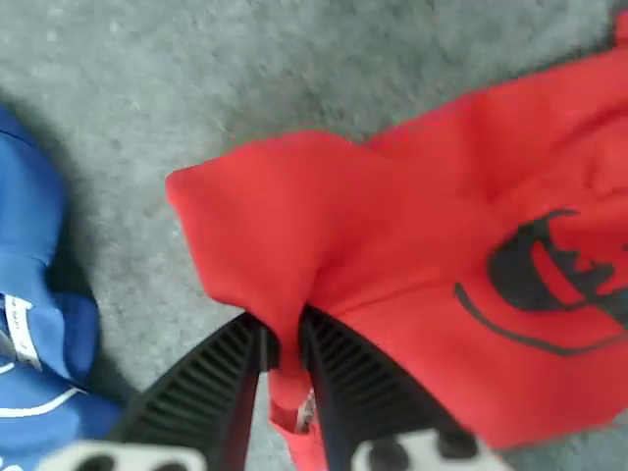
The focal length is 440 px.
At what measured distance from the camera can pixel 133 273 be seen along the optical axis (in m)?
0.24

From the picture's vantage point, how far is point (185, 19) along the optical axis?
22.3 cm

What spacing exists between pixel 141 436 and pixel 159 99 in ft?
0.63

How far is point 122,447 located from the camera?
74 mm

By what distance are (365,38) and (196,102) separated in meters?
0.09

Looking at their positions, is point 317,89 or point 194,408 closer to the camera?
point 194,408

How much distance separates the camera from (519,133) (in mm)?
189

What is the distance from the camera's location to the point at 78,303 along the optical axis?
0.24 metres

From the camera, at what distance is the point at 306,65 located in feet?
0.72

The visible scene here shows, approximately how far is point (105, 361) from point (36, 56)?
0.17 m

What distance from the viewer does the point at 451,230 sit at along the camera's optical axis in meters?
0.19

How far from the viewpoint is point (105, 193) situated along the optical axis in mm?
241

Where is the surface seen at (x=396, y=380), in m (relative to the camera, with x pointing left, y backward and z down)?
(-0.018, -0.096, 0.031)

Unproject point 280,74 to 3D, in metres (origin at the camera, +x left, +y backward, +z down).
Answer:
(0.016, -0.222, -0.081)

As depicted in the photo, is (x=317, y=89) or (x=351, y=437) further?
(x=317, y=89)

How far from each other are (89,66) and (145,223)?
0.09 meters

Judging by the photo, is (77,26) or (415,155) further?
(77,26)

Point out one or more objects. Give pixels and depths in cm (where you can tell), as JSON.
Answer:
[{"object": "red shirt", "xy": [324, 227]}, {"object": "blue shirt", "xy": [30, 293], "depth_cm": 20.8}]
